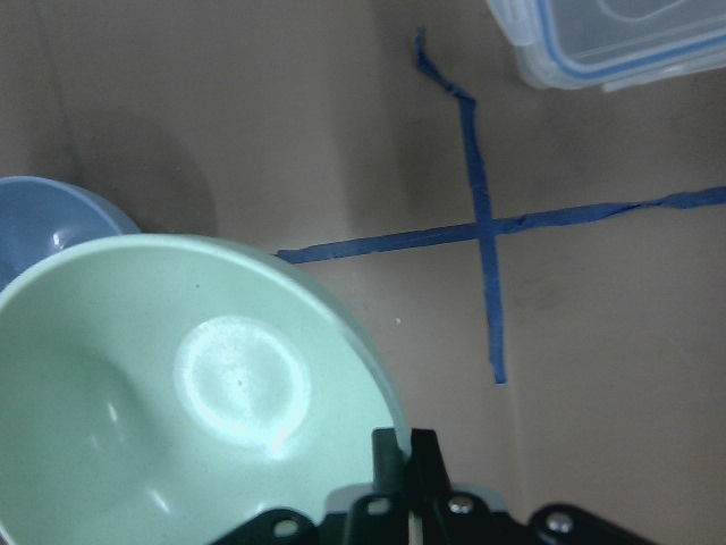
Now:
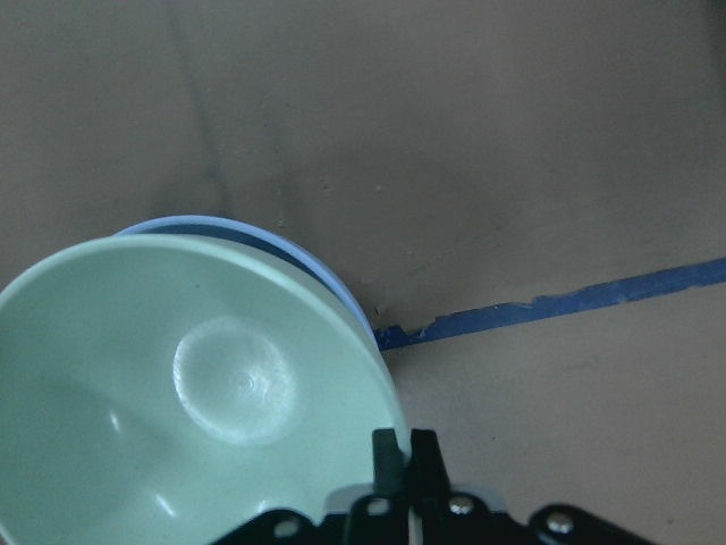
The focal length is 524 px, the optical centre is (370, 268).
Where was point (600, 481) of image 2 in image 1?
hidden
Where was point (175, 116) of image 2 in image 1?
[47, 108]
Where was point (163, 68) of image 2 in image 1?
[41, 75]
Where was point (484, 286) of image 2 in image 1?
[246, 241]
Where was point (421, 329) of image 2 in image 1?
hidden
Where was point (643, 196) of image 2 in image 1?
[343, 190]
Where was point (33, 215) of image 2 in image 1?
out of view
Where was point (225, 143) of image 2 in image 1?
[80, 130]
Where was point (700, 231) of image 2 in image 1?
[377, 215]
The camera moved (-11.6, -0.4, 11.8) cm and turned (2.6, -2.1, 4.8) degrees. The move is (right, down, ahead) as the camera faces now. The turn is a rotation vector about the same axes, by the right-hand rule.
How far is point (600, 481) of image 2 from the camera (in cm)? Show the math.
Same point in image 1: hidden, so can't triangulate
Depth by eye ≈ 23.2 cm
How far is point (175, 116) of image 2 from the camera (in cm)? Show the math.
Same point in image 1: (47, 108)
Lens distortion: small
With the camera's turn undone = (47, 108) rotated by (-2.6, 2.1, -4.8) degrees = (66, 163)
Parallax in x = 66 − 175 = -109 px
Pixels from centre = 66 − 370 = -304 px
Depth = (focal length × move right − pixels from centre × move ahead) / parallax = (524 × (-11.6) − (-304) × 11.8) / (-109) = (-6078.4 − (-3587.2)) / (-109) = -2491.2 / (-109) = 22.9 cm
